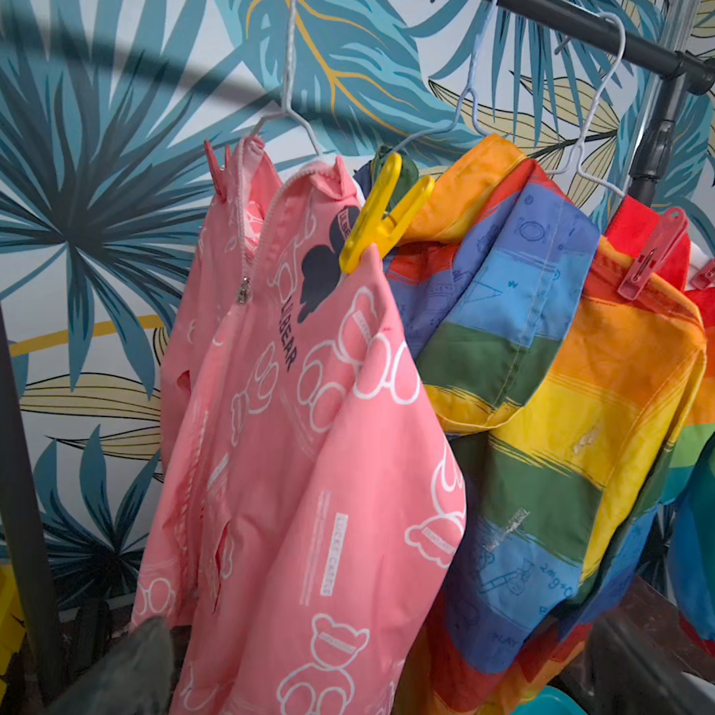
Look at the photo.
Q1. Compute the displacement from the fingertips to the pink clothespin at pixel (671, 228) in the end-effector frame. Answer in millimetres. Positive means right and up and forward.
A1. (179, 43, 218)

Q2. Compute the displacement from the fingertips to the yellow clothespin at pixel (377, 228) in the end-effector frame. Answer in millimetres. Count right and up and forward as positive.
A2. (-1, 55, 146)

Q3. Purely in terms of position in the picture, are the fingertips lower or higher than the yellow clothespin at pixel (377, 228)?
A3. lower

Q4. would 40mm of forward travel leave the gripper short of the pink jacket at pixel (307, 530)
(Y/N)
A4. Y

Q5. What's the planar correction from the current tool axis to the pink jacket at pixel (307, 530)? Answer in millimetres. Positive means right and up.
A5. (-32, -60)

